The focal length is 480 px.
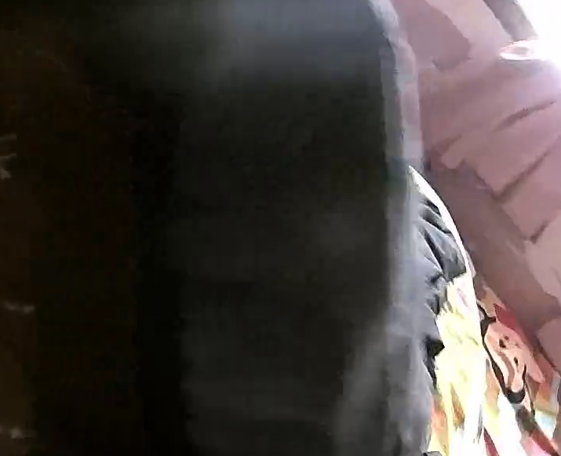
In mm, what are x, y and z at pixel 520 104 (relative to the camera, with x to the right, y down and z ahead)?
(582, -322, 1052)

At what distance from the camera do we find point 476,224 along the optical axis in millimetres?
1215

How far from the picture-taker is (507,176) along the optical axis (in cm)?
111.2

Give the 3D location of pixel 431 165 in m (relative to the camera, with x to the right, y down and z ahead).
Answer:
(0.377, -0.165, 1.174)

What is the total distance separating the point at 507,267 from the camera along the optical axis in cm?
122.5

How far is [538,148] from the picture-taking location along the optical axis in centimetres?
107.1

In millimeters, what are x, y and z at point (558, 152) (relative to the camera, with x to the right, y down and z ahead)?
(704, -222, 1080)

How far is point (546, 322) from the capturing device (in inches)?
47.77

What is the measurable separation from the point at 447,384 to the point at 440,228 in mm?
186

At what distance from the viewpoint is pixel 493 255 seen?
1.23m

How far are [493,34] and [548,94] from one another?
211mm

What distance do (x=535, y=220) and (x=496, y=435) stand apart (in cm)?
64.7

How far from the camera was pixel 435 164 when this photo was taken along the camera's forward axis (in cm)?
116.1

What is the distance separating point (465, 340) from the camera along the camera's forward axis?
0.52 m

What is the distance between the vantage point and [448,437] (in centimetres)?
38.1
